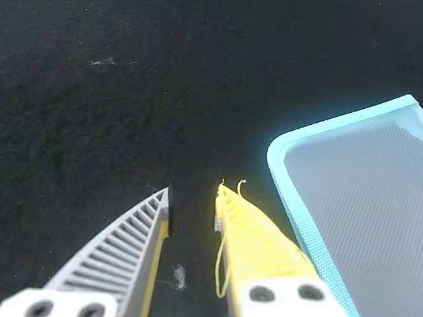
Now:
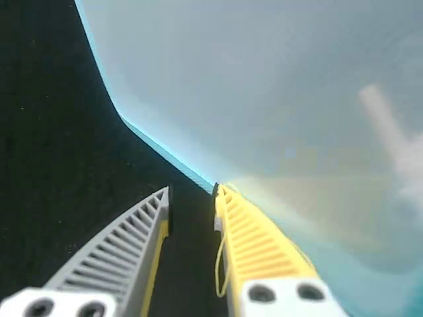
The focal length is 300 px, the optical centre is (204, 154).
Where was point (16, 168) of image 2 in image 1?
[149, 139]
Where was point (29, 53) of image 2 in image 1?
[182, 38]
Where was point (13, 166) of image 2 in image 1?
[146, 136]
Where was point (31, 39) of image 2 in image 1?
[186, 25]
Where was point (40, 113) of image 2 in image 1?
[180, 98]
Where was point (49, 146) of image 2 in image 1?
[181, 132]
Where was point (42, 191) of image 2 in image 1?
[166, 170]
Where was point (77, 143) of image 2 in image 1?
[205, 139]
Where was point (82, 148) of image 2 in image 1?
[208, 146]
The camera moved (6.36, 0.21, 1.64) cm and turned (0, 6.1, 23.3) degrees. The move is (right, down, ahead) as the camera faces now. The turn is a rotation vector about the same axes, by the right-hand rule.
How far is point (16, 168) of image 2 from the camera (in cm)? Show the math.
Match in image 1: (149, 139)
Lens distortion: small
Without the rotation = (149, 139) rotated by (0, -6.1, -23.3) degrees = (115, 169)
Disparity in x = 115 - 16 = 99 px
Pixels from centre = 115 - 204 = -89 px
Depth = (focal length * move right - pixels from centre * move ahead) / disparity = (300 * 6.36 - (-89) * 1.64) / 99 = (1908 - (-145.96)) / 99 = 2053.96 / 99 = 20.7 cm
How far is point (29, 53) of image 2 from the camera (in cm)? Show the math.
Match in image 1: (182, 38)
Lens distortion: small
Without the rotation = (182, 38) rotated by (0, -6.1, -23.3) degrees = (105, 61)
Disparity in x = 105 - 29 = 76 px
Pixels from centre = 105 - 204 = -99 px
Depth = (focal length * move right - pixels from centre * move ahead) / disparity = (300 * 6.36 - (-99) * 1.64) / 76 = (1908 - (-162.36)) / 76 = 2070.36 / 76 = 27.2 cm
